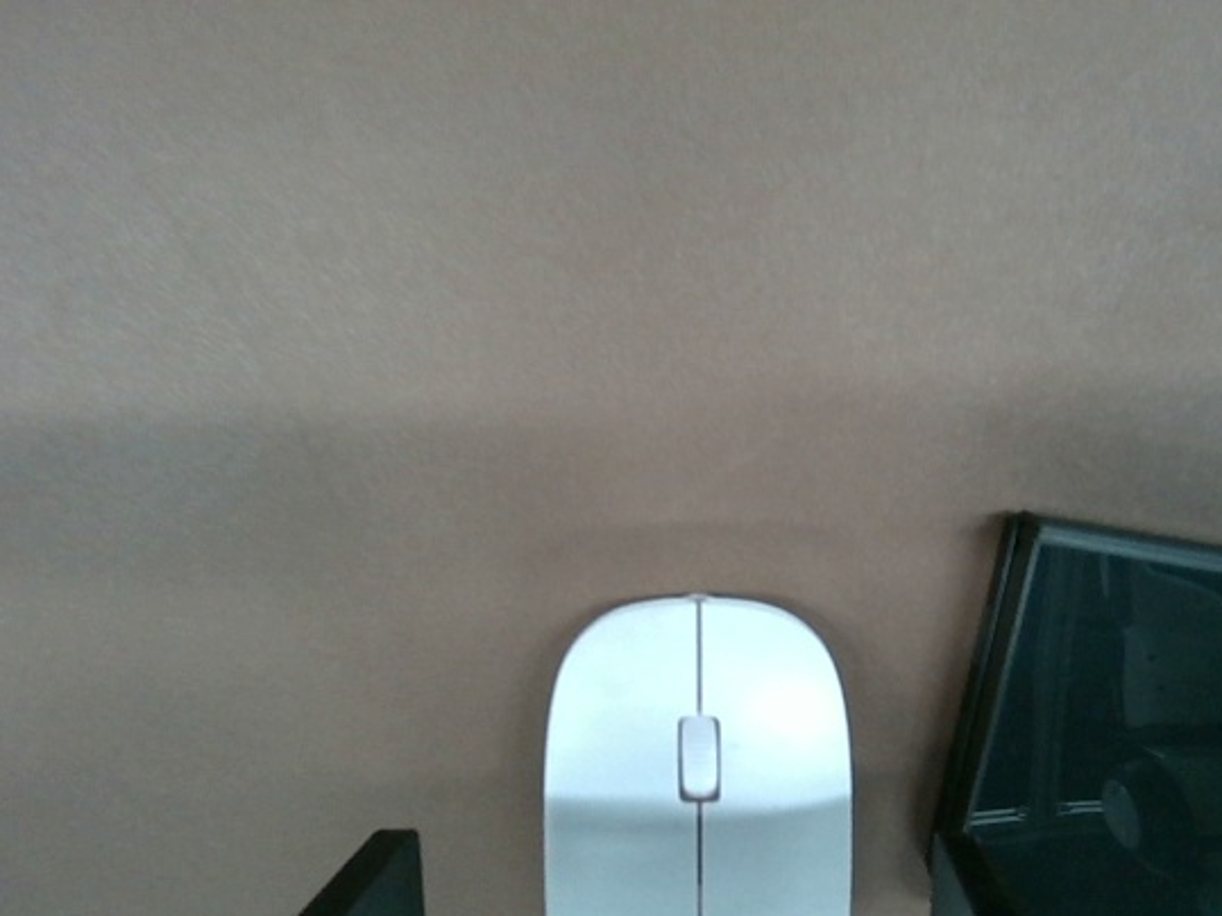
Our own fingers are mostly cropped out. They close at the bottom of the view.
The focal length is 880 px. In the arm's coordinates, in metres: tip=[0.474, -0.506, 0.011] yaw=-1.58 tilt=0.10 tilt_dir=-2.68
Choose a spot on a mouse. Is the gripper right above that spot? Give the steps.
Mouse: at (697, 747)
Spot straight below the gripper: (677, 886)
Offset right in the picture ≈ 0.004 m
Offset up in the picture ≈ 0.030 m
Picture right, in the arm's axes = (cos(yaw), sin(yaw)) = (cos(-1.58), sin(-1.58)) = (-0.009, -1.000)
Picture up, in the arm's axes = (-sin(yaw), cos(yaw)) = (1.000, -0.009)
Move = offset right · picture right + offset up · picture up = 0.004 · (-0.009, -1.000) + 0.030 · (1.000, -0.009) = (0.030, -0.004) m
New position = tip + move = (0.474, -0.506) + (0.030, -0.004) = (0.504, -0.510) m
Distance to move = √(0.030² + (-0.004)²) = 0.030 m
Lined up (within 0.02 m)? 0.030 ≥ 0.02, so no
